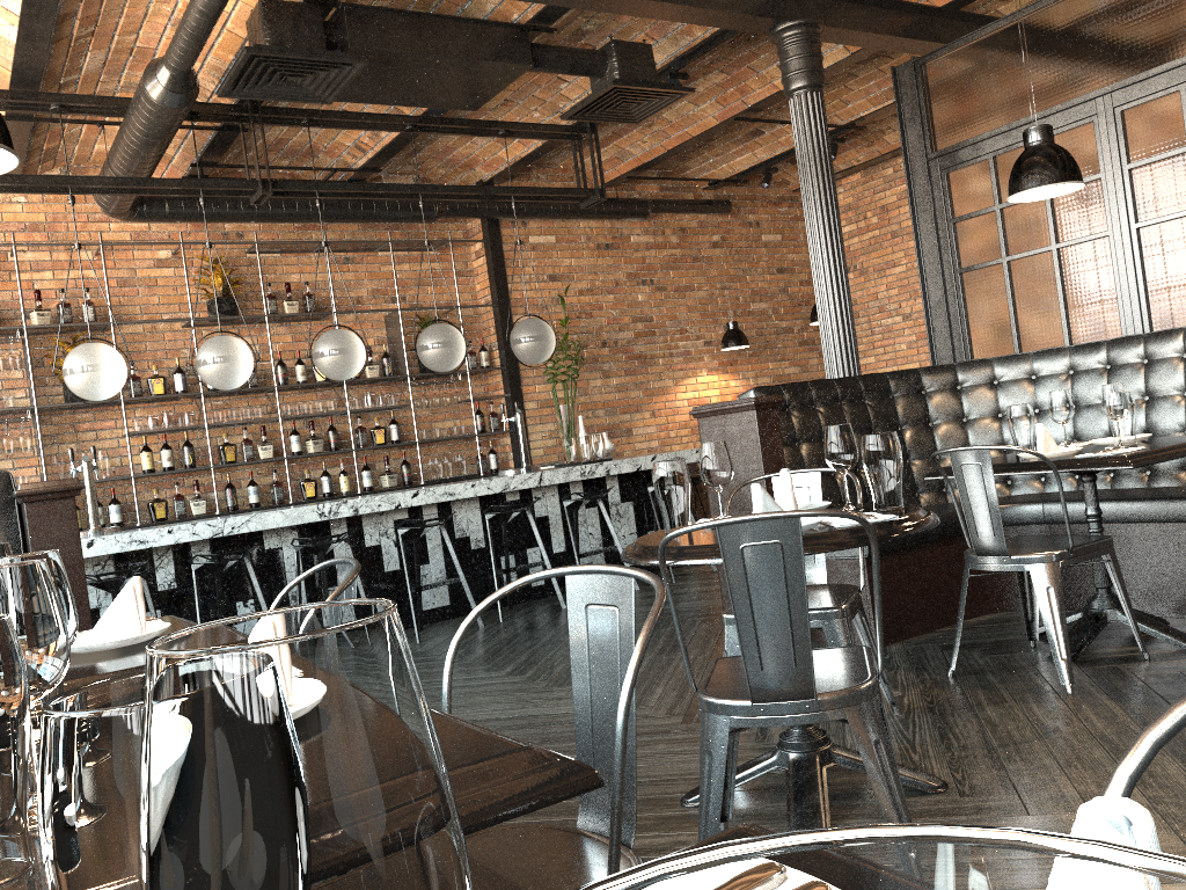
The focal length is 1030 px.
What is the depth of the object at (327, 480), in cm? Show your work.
Edges: (324, 466), (328, 497)
Actual size: about 25.5 cm
Apparent size = sqrt((328 - 324)^2 + (497 - 466)^2) = 31 px
Distance from the camera = focal length * actual size / apparent size = 1030 * 25.5 / 31 = 847.3 cm
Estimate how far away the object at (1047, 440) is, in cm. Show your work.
Edges: (1020, 457), (1082, 444)
Actual size: about 24.2 cm
Apparent size = sqrt((1082 - 1020)^2 + (457 - 444)^2) = 63 px
Distance from the camera = focal length * actual size / apparent size = 1030 * 24.2 / 63 = 395.7 cm
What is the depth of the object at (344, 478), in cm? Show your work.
Edges: (340, 461), (344, 496)
Actual size: about 28.9 cm
Apparent size = sqrt((344 - 340)^2 + (496 - 461)^2) = 35 px
Distance from the camera = focal length * actual size / apparent size = 1030 * 28.9 / 35 = 850.5 cm
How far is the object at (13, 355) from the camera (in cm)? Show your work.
Edges: (14, 336), (14, 371)
Actual size: about 24.4 cm
Apparent size = 371 - 336 = 35 px
Distance from the camera = focal length * actual size / apparent size = 1030 * 24.4 / 35 = 718.1 cm
